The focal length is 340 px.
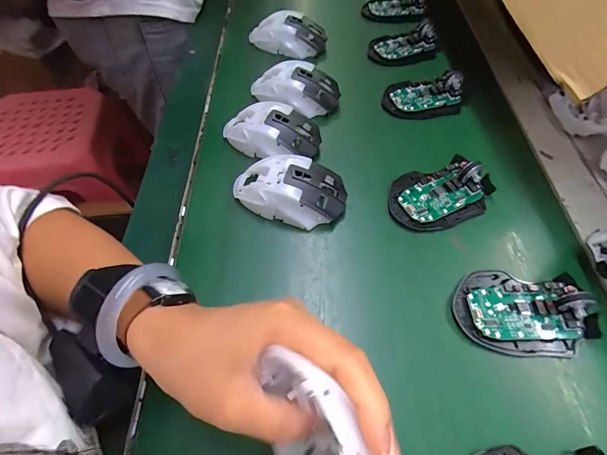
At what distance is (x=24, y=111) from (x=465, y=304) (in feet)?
3.349

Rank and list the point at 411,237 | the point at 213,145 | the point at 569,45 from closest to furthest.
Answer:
the point at 411,237
the point at 213,145
the point at 569,45

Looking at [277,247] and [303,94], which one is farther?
[303,94]

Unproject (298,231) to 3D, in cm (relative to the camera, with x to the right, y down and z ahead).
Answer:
(-0.5, 0.3, 33.6)

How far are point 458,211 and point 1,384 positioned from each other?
0.366m

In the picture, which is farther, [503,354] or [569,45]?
[569,45]

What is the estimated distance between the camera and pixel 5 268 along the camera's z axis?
22.5cm

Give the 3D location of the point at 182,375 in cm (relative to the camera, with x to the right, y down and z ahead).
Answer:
(-6.0, 7.3, 16.8)

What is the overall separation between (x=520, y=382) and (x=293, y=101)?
0.358 m

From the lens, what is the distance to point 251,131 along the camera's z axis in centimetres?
37.7

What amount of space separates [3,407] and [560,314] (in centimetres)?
37.8

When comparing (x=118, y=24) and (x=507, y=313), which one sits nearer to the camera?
(x=507, y=313)

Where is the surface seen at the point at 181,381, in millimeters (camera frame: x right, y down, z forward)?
(-61, 77, 169)

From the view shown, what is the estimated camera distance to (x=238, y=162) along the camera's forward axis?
14.83 inches

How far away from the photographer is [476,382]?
0.266 meters

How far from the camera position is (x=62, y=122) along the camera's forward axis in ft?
2.754

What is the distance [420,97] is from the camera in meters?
0.434

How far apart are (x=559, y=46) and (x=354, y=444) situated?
597 mm

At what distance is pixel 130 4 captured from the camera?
17.93 inches

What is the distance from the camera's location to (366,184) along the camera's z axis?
376 millimetres

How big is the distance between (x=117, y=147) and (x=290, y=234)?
812 mm

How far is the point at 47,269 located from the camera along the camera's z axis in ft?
0.854

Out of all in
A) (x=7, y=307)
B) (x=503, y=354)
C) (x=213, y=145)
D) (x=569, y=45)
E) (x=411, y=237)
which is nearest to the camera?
(x=7, y=307)
